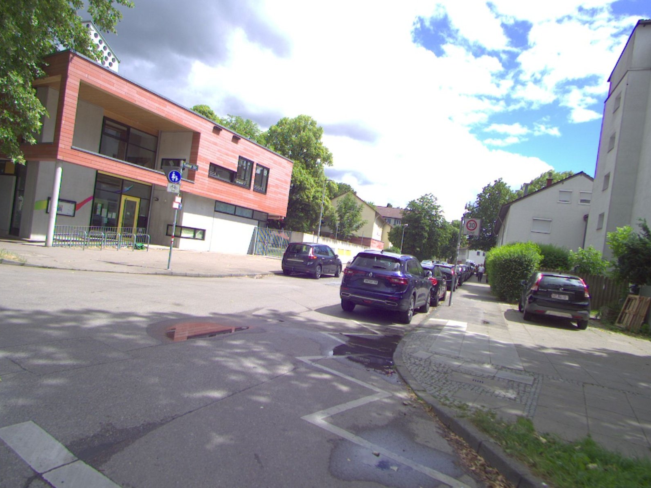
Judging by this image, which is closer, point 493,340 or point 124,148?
point 493,340

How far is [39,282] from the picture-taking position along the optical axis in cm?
884

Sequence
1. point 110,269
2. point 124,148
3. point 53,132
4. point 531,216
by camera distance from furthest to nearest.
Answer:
point 531,216, point 124,148, point 53,132, point 110,269

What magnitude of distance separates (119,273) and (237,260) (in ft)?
31.9

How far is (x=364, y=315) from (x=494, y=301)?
10.7 meters

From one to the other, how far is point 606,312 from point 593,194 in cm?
2074

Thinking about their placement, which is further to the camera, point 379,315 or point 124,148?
point 124,148

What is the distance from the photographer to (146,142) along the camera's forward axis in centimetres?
2566

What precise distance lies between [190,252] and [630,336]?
787 inches

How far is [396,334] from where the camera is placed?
336 inches

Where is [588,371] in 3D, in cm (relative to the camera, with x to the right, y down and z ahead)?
(450, 210, 686)

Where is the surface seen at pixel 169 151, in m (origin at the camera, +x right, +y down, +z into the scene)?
(-9.53, -5.42, 24.59)

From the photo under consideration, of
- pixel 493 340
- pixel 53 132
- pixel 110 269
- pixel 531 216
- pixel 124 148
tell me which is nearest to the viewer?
pixel 493 340

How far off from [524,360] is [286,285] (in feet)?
29.6

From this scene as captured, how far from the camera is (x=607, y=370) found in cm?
712

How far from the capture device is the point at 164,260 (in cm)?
1680

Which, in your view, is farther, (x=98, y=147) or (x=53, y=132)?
(x=98, y=147)

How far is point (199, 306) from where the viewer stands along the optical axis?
338 inches

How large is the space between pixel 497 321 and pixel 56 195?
17.7 metres

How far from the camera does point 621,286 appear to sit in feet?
58.2

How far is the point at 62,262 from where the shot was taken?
12712mm

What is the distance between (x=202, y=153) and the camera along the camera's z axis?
23.8m

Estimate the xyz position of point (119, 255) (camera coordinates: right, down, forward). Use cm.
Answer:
(-849, 46, 1649)
